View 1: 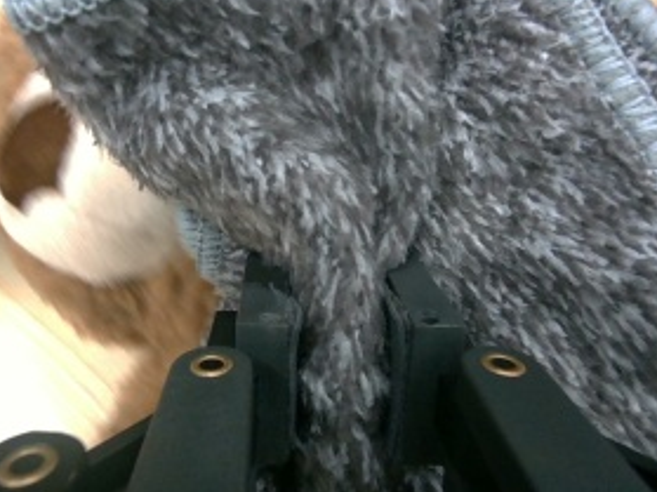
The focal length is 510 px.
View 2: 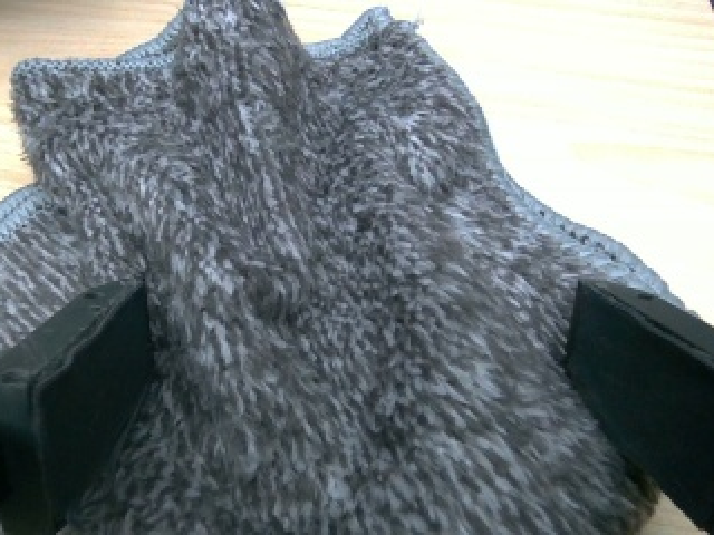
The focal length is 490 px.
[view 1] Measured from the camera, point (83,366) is 189 mm away.
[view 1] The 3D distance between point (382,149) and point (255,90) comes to 25 mm.
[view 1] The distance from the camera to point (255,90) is 90 mm.
